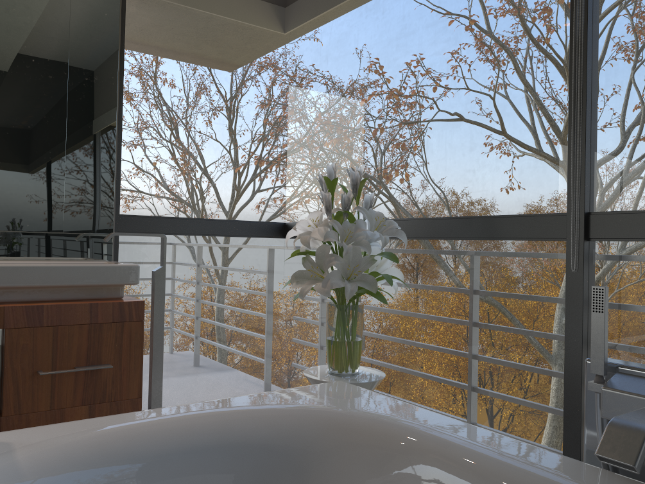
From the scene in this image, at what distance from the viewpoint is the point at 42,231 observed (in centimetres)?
254

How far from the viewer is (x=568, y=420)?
1860 mm

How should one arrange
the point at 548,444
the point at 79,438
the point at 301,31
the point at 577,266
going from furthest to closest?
1. the point at 548,444
2. the point at 301,31
3. the point at 577,266
4. the point at 79,438

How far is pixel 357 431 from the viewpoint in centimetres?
149

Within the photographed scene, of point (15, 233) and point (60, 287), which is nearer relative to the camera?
point (60, 287)

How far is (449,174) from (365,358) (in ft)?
10.4

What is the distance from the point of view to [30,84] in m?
2.50

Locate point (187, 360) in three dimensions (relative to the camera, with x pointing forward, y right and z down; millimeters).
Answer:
(8436, -1994, 1751)

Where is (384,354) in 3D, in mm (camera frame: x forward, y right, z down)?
(59147, 6387, 11673)

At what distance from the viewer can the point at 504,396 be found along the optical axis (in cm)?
518

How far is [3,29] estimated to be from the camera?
2438 mm

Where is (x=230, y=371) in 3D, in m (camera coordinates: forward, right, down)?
(8.28, -1.33, 1.88)

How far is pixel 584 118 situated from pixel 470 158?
2.44m

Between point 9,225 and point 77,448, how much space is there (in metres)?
1.53

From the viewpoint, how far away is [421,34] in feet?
15.7

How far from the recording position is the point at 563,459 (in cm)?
124

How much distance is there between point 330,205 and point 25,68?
1.54 metres

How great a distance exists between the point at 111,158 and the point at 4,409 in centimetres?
121

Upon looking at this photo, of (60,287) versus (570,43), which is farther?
(60,287)

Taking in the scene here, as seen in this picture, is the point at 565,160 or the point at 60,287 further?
the point at 565,160

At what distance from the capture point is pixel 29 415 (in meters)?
2.11

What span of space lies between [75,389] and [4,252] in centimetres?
72

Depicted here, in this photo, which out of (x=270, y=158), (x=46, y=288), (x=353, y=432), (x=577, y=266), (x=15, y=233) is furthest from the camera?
(x=270, y=158)
